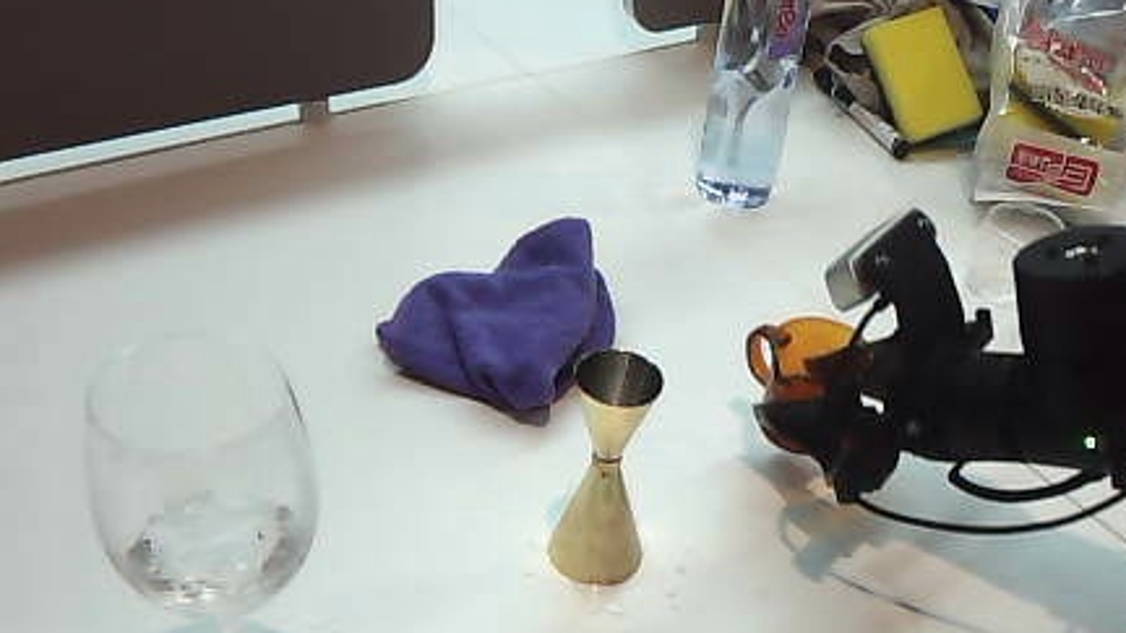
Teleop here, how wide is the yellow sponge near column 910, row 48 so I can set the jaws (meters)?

About 0.073 m, judging by the image.

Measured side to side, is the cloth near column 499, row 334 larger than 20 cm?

No.

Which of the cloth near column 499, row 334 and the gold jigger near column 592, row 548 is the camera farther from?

The farther one is the cloth.

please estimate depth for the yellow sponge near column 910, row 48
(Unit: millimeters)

Maybe 1019 mm.

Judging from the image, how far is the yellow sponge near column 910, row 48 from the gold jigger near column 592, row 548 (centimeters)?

About 61.7 cm, straight-line.

